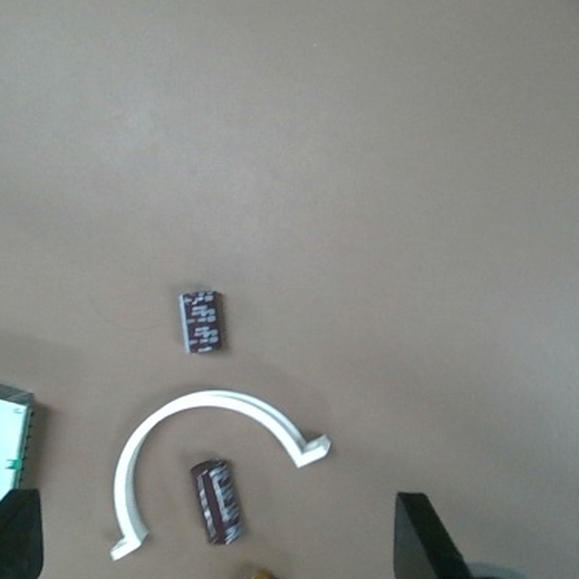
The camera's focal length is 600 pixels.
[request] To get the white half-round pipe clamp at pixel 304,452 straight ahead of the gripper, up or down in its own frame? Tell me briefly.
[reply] The gripper should go down.
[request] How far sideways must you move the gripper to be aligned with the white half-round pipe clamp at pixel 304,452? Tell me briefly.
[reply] 4.7 cm to the right, more or less.
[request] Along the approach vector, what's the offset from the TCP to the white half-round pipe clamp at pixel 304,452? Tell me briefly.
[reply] Approximately 29.5 cm.
